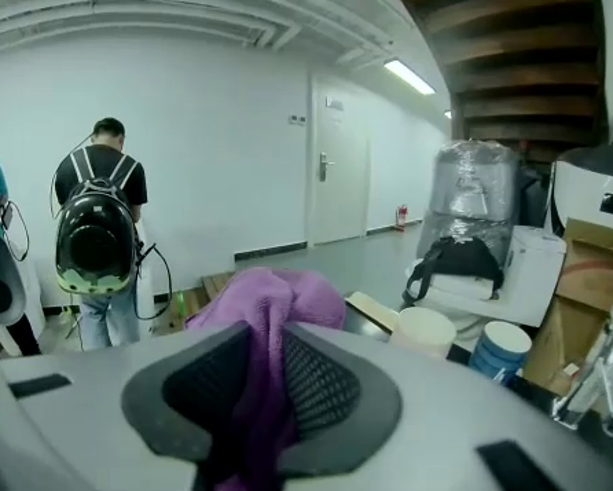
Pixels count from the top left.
Estimate how far from the lens the surface at (x=162, y=182) is. I need it in metres. 1.41 m
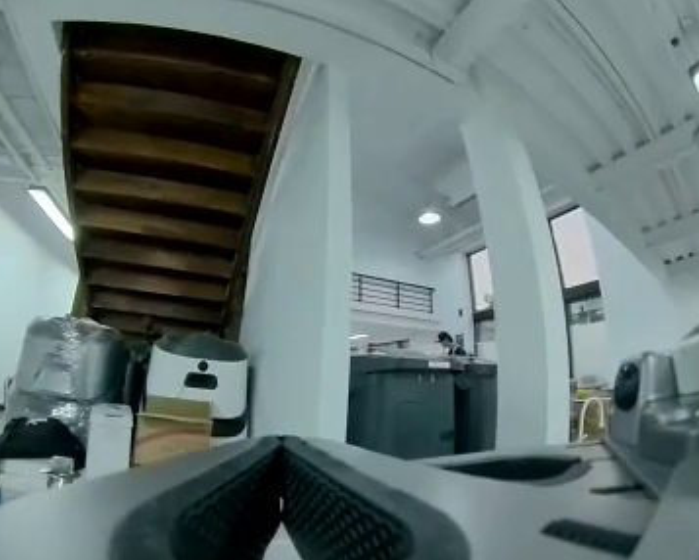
Estimate how far from the lens the surface at (x=535, y=116) is. I need it in metres. 1.80 m
